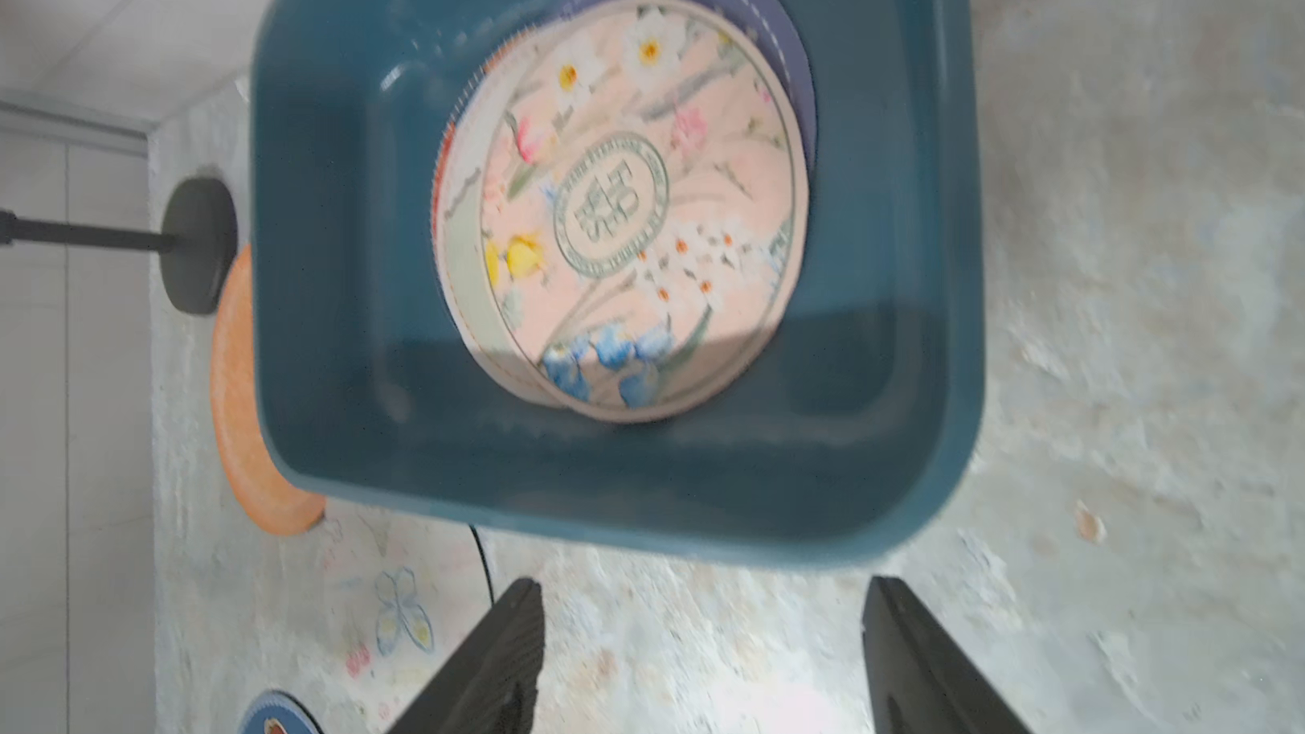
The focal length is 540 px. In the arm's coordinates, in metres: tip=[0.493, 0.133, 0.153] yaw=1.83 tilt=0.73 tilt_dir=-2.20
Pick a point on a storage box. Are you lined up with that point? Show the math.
Storage box: pixel (355, 249)
Spot straight below the gripper: (843, 480)
Offset right in the picture ≈ -0.306 m
Offset up in the picture ≈ 0.089 m
Picture right, in the arm's axes = (cos(yaw), sin(yaw)) = (cos(1.83), sin(1.83)) = (-0.256, 0.967)
Picture up, in the arm's axes = (-sin(yaw), cos(yaw)) = (-0.967, -0.256)
Move = offset right × picture right + offset up × picture up = -0.306 × (-0.256, 0.967) + 0.089 × (-0.967, -0.256) = (-0.008, -0.319) m
New position = tip + move = (0.493, 0.133) + (-0.008, -0.319) = (0.485, -0.186) m
Length of the move = √((-0.008)² + (-0.319)²) = 0.319 m
Lined up (within 0.02 m)? 0.319 ≥ 0.02, so no
